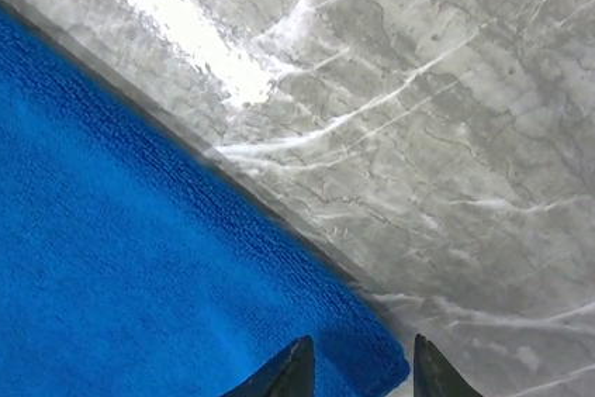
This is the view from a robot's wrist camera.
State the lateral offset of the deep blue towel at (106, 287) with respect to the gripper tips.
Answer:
left by 7.9 centimetres
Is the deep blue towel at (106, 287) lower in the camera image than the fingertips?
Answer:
no
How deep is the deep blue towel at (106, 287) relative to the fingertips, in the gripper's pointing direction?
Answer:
2.4 centimetres
